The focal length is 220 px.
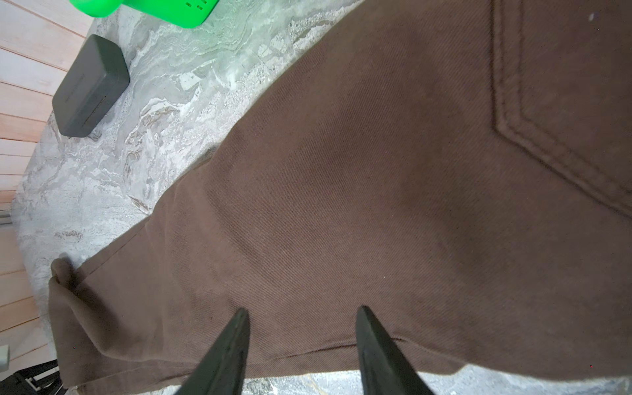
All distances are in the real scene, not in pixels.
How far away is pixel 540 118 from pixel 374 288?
4.85 inches

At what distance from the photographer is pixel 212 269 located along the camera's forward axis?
0.222 m

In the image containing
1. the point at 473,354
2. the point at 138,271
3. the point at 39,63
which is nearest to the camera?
the point at 473,354

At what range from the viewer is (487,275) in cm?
11.2

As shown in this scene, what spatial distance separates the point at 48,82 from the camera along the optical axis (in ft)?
1.349

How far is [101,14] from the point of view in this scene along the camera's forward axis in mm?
179

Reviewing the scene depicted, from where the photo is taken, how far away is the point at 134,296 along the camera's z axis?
32.4 cm

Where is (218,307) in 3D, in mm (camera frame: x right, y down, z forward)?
(-86, 111, 231)

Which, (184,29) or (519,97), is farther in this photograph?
(184,29)

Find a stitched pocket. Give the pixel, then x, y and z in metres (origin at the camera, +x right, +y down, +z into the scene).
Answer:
(564, 102), at (0.103, -0.034, 0.087)

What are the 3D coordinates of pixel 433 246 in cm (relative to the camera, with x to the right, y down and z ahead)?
(7.5, 2.8, 12.6)

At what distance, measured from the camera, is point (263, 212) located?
0.183 m

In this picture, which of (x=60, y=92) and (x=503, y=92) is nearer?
(x=503, y=92)

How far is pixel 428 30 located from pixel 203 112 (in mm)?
236

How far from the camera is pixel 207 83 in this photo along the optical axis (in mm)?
257

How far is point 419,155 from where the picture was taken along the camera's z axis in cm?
12.1

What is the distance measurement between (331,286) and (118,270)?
35.3 cm
